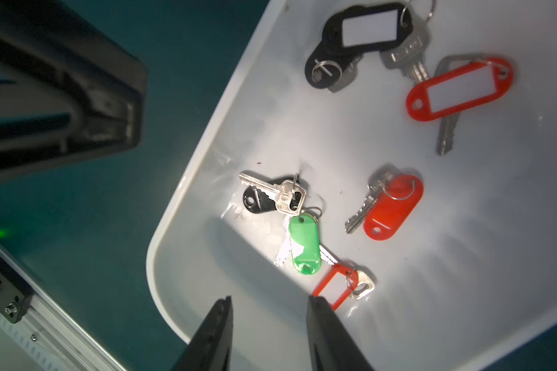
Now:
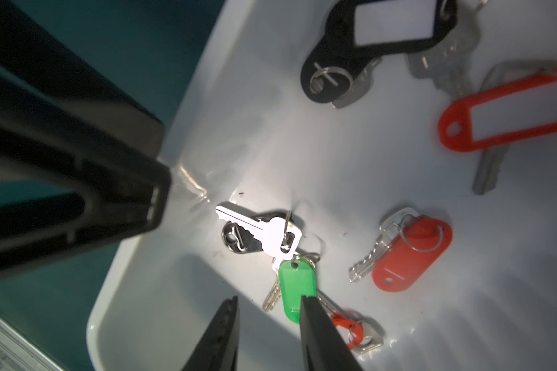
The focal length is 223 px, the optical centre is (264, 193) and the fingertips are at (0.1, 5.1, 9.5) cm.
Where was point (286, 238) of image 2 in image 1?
[294, 197]
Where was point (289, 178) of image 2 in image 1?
[297, 148]
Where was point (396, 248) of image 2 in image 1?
[381, 201]
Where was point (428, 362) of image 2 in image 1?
[412, 299]
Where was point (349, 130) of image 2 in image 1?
[341, 109]
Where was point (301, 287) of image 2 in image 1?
[307, 240]
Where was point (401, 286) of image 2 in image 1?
[386, 234]
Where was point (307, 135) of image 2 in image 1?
[310, 114]
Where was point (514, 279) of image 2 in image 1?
[475, 223]
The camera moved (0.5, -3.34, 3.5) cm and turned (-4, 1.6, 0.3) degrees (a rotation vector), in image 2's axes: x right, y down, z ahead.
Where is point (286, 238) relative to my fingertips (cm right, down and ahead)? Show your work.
Match in image 1: (294, 197)
Lens distortion: small
Without the rotation = (294, 197) rotated by (4, -1.6, -0.3) degrees = (288, 181)
Parallax in y = 181 - 238 = -57 px
Pixels from centre = 181 - 193 = -12 px
Depth = (focal length × move down - pixels from centre × move ahead) / parallax = (223 × (-3.34) - (-12) × 3.5) / (-57) = (-744.82 - (-42)) / (-57) = -702.82 / (-57) = 12.3 cm
Right of the camera ≈ 1.3 cm
Down from the camera ≈ 2.3 cm
From the fingertips = (right, down, depth) - fingertips = (1.3, 2.3, 12.3) - (0.1, 5.1, 9.5) = (1.2, -2.8, 2.8) cm
Between the fingers? no
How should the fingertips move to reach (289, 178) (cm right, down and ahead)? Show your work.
Match in image 1: (297, 148)
Lens distortion: small
Without the rotation = (297, 148) rotated by (4, -1.6, -0.3) degrees = (291, 132)
Parallax in y = 132 - 178 = -46 px
Pixels from centre = 132 - 193 = -61 px
Depth = (focal length × move down - pixels from centre × move ahead) / parallax = (223 × (-3.34) - (-61) × 3.5) / (-46) = (-744.82 - (-213.5)) / (-46) = -531.32 / (-46) = 11.6 cm
Right of the camera = (x - centre x) × depth / focal length = (289 - 264) × 11.6 / 223 = 1.3 cm
Down from the camera = (y - centre y) × depth / focal length = (178 - 193) × 11.6 / 223 = -0.8 cm
From the fingertips = (right, down, depth) - fingertips = (1.3, -0.8, 11.6) - (0.1, 5.1, 9.5) = (1.2, -5.9, 2.1) cm
Between the fingers? no
